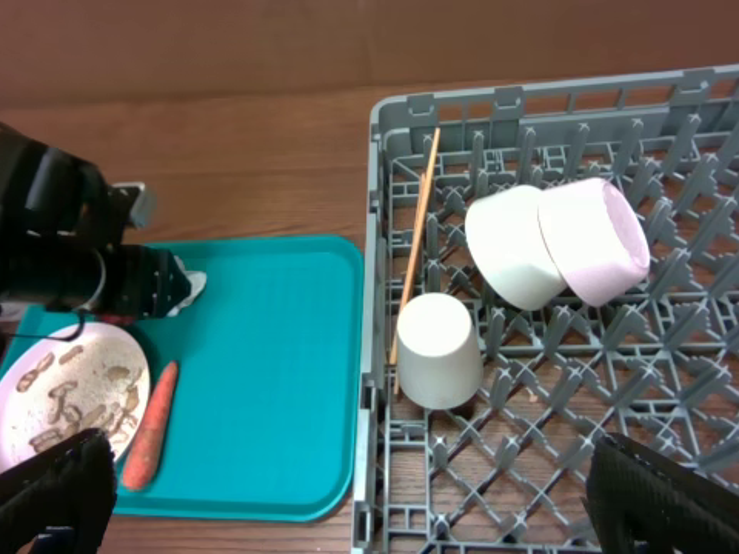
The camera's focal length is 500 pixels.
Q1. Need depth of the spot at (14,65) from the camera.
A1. about 77.4 centimetres

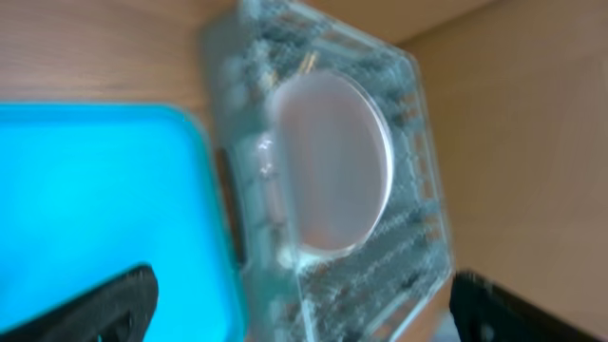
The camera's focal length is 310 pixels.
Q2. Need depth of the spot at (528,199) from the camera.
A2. about 69.0 centimetres

